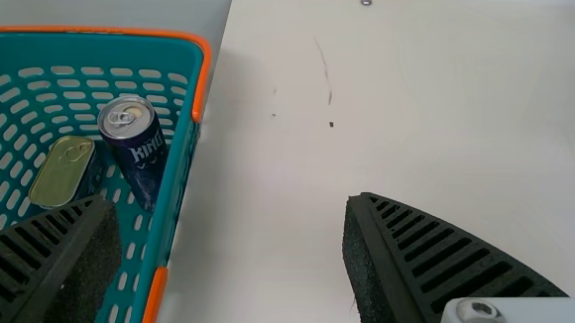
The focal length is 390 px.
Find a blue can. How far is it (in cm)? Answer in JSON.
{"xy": [129, 122], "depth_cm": 37.2}
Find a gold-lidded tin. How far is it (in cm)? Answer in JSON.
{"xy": [71, 170], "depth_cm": 46.9}
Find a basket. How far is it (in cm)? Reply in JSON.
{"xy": [25, 86], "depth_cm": 44.3}
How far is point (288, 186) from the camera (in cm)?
34.7
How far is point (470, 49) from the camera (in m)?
0.44
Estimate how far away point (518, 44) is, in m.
0.45
